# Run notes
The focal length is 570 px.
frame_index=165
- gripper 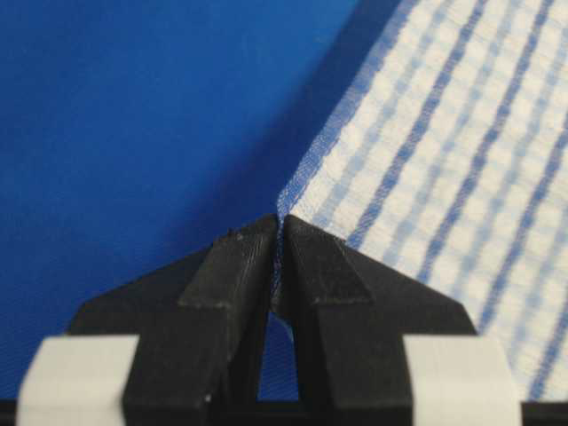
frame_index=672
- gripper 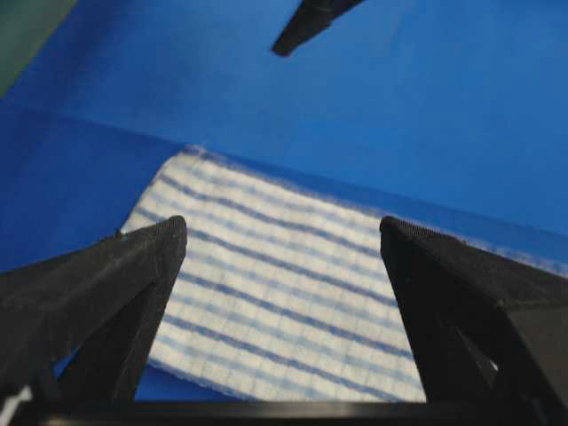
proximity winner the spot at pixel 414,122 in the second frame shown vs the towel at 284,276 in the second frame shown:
The towel at 284,276 in the second frame shown.
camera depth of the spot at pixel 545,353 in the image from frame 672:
0.077m.
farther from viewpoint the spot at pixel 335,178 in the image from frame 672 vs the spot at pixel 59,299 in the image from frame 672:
The spot at pixel 335,178 in the image from frame 672.
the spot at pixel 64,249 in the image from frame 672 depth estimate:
0.333m.
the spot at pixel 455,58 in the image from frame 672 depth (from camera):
0.429m.
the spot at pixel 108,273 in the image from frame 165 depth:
0.197m.
